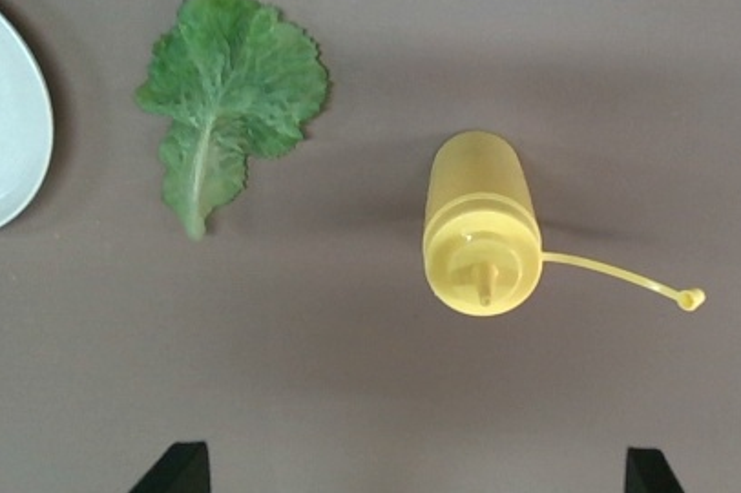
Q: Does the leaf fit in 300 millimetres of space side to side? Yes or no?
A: yes
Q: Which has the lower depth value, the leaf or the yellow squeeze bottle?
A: yellow squeeze bottle
